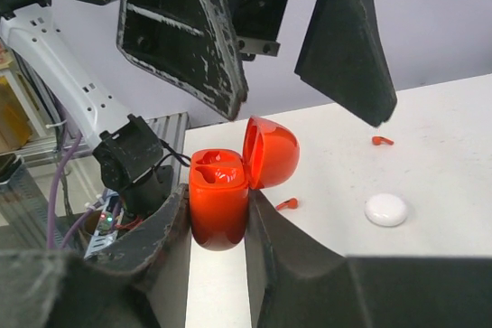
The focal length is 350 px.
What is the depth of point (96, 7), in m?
0.689
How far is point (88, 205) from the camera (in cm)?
58.6
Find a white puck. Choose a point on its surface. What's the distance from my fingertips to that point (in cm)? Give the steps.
Where the fingertips would meet: at (219, 191), depth ≈ 14.9 cm
White puck: at (386, 210), depth ≈ 43.9 cm
Forward = object depth - fingertip depth = 43.9 - 14.9 = 29.0 cm
Right of the fingertips ≈ 20.8 cm
Down from the fingertips ≈ 5.8 cm
Straight-line distance = √(forward² + right² + down²) = √(29.0² + 20.8² + 5.8²) = 36.2 cm
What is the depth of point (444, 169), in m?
0.500
